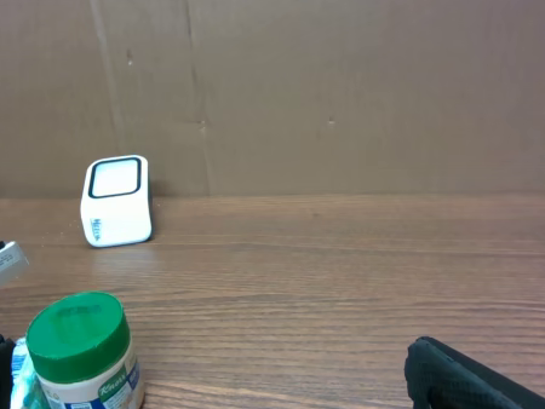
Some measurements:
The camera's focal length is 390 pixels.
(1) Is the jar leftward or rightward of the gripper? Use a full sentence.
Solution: To center on the jar, the arm must translate left.
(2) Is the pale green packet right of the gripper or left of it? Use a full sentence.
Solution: Compared with the jaws, the pale green packet is off to the left.
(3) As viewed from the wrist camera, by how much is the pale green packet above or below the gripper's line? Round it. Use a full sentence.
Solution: The TCP, moving up or down in the tool frame to center on the pale green packet, needs to go 0.15 m down.
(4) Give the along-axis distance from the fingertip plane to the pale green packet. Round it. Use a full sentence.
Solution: The along-axis distance from the fingertips to the pale green packet works out to 0.11 m.
